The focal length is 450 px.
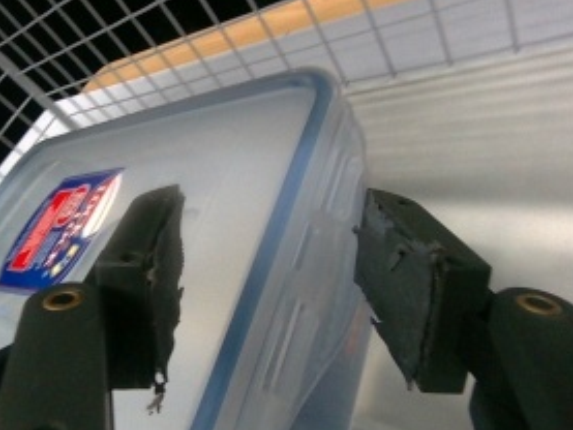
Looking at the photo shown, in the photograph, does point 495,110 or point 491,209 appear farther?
point 495,110

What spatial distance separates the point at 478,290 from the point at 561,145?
4.40 inches

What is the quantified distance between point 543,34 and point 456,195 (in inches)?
3.56

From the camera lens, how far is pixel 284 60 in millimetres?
309

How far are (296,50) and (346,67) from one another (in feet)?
0.19

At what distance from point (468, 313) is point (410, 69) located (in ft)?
0.59

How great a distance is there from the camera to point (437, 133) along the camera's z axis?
0.628ft

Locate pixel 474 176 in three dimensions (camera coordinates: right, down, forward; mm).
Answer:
(66, -14, 170)

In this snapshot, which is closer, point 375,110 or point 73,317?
point 73,317

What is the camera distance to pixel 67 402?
46 mm

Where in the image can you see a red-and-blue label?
(58, 228)

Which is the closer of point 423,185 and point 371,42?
point 423,185

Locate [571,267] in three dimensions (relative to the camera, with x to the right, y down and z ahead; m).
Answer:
(0.078, 0.015, 0.136)

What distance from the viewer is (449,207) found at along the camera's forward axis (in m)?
0.17

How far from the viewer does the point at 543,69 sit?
0.19 m

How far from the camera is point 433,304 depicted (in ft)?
0.25

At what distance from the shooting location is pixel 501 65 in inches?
7.80

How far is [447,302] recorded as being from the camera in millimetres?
74
